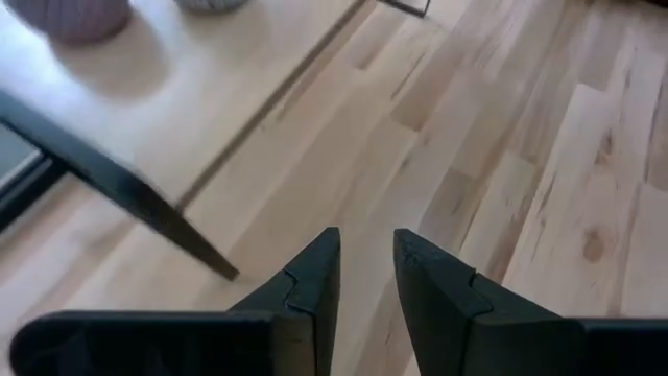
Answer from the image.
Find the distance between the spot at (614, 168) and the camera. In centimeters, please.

Depth: 36.4 cm.

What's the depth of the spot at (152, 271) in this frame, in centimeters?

Maybe 29.1 cm.

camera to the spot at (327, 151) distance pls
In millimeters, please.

Estimated at 354 mm.

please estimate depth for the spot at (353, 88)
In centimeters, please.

Estimated at 39.5 cm.

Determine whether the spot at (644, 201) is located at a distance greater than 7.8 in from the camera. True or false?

true

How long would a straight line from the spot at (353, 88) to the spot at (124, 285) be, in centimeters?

~30.3 cm

